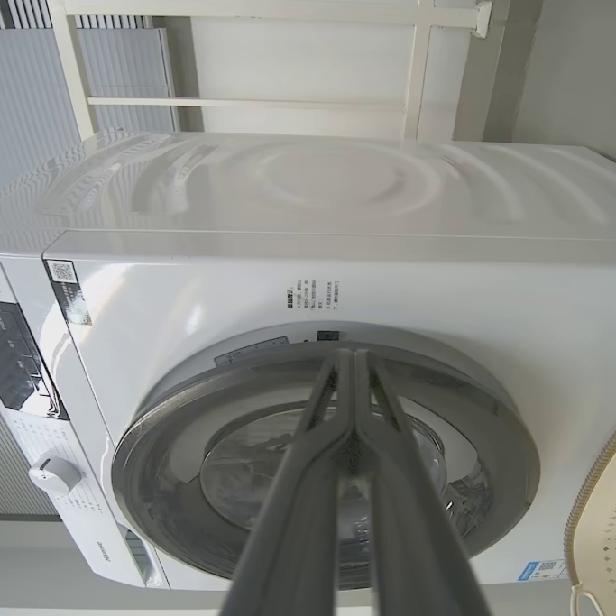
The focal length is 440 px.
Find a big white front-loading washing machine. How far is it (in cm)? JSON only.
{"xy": [158, 280], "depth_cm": 35.1}
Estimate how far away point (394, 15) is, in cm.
91.3
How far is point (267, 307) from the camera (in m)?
0.37
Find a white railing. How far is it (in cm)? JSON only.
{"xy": [423, 14], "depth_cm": 91.0}
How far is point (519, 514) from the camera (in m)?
0.46
